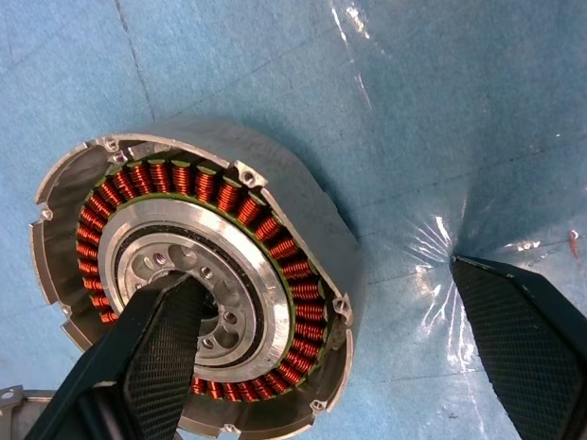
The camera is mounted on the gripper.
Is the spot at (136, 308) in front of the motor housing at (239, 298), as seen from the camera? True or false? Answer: True
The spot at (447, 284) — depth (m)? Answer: 0.106m
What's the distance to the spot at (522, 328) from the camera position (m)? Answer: 0.070m
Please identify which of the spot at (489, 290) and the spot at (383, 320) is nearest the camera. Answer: The spot at (489, 290)
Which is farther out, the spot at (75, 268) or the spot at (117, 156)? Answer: The spot at (75, 268)
